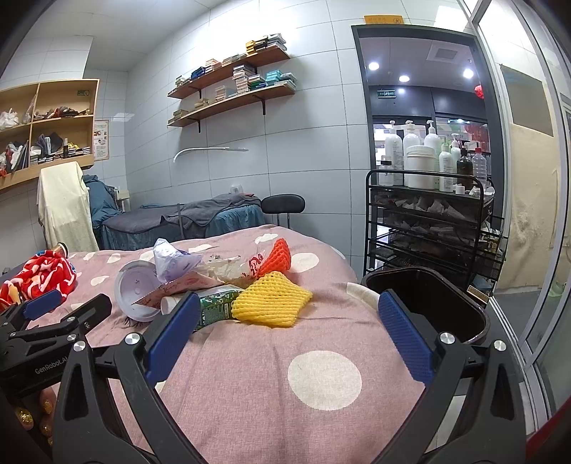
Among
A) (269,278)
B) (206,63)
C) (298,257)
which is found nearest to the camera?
(269,278)

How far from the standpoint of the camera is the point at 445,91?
2.885 metres

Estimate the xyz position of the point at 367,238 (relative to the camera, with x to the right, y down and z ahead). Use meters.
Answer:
(0.324, 0.034, 0.874)

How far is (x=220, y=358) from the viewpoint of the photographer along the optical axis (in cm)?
19.2

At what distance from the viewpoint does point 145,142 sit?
6.813 ft

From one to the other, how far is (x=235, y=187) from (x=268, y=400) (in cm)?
168.0

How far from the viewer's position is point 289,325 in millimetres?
241

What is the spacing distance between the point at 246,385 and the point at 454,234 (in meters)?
0.697

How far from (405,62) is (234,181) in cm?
334.6

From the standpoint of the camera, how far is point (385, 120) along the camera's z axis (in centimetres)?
362.2

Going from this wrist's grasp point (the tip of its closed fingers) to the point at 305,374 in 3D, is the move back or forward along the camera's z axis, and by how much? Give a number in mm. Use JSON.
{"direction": "forward", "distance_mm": 39}

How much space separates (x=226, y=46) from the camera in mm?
1376

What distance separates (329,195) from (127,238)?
1557 mm

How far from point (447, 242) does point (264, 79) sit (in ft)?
4.799

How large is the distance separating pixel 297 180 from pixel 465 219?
115.3cm

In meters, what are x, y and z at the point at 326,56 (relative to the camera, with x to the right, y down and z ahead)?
(0.260, -1.205, 1.152)

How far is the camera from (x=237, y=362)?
18.4cm

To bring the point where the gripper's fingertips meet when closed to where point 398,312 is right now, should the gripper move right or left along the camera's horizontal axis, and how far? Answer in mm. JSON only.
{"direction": "right", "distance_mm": 49}

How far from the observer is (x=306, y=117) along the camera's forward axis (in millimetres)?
1351

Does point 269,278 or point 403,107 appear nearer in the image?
point 269,278

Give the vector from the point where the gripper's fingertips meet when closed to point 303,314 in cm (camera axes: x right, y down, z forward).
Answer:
(1.7, 7.1, 13.7)

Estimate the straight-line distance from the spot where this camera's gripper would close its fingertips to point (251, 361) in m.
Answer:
0.112

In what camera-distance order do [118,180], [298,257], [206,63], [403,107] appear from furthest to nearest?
1. [403,107]
2. [118,180]
3. [206,63]
4. [298,257]

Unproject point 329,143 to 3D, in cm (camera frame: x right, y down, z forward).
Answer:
(26.5, -57.0, 134.5)

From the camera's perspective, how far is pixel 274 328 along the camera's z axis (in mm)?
243

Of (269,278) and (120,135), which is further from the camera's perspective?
(120,135)
